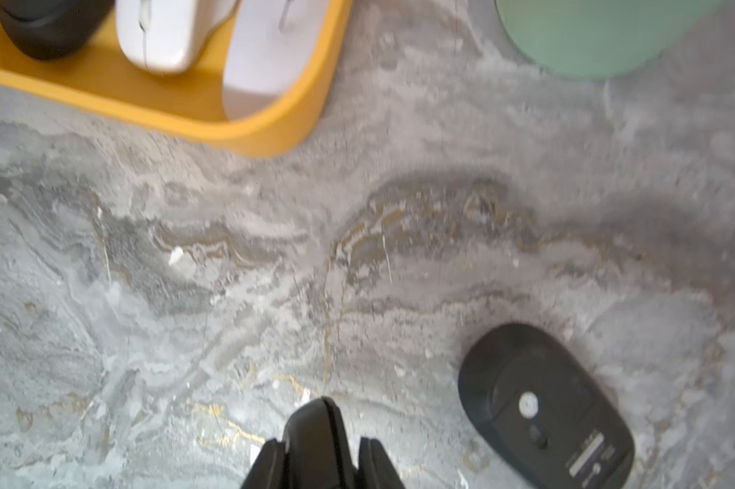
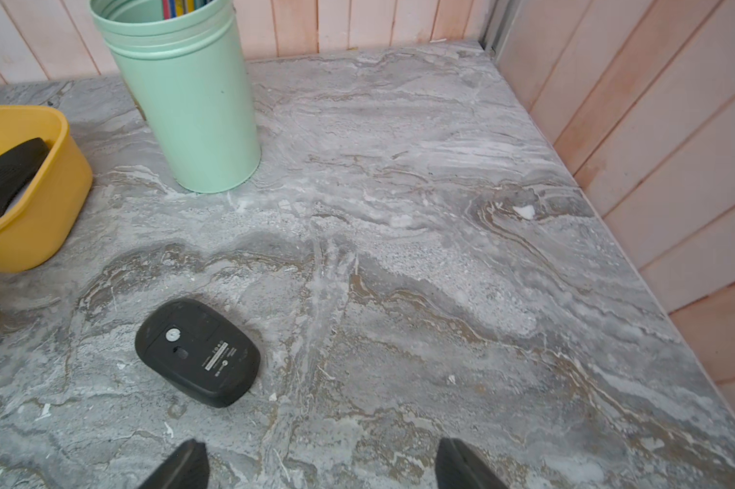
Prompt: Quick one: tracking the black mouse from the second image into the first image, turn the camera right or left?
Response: right

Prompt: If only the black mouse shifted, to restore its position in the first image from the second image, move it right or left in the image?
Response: right

